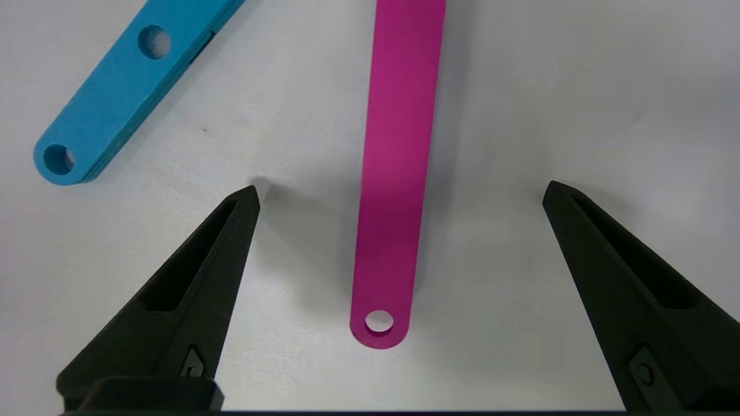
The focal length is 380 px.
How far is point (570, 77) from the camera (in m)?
0.12
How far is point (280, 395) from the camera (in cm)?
14.6
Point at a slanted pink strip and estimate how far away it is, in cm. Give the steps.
Pixel: (399, 173)
Edges: (362, 169), (426, 176)
Size in pixels = √((426 - 362)² + (176 - 169)²) = 64 px
True size ≈ 2.0 cm
Distance from the camera = focal length × true size / size in pixels = 380 × 2.0 / 64 = 11.9 cm
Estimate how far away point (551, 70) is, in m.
0.12
